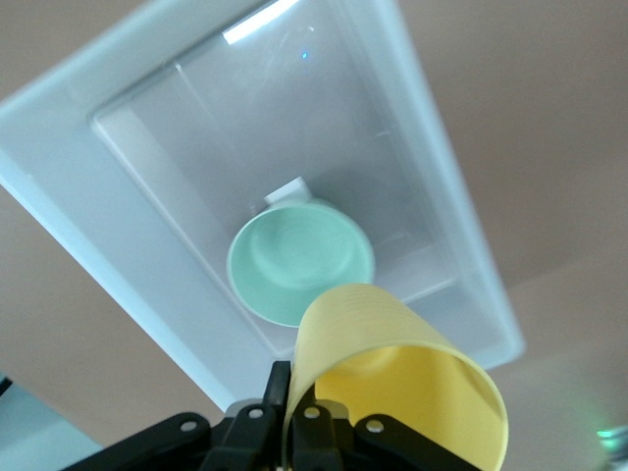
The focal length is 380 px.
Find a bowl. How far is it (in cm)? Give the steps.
Location: (299, 259)
Endpoints: (236, 294), (355, 222)
Size in pixels = sqrt((355 - 236)^2 + (294 - 222)^2) = 139 px
True size ≈ 11.9 cm
Distance = focal length * true size / size in pixels = 380 * 11.9 / 139 = 32.5 cm
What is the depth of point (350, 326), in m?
0.153
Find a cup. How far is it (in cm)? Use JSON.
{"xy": [392, 377], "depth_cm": 21.5}
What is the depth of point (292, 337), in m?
0.406
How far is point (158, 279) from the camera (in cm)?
34.4
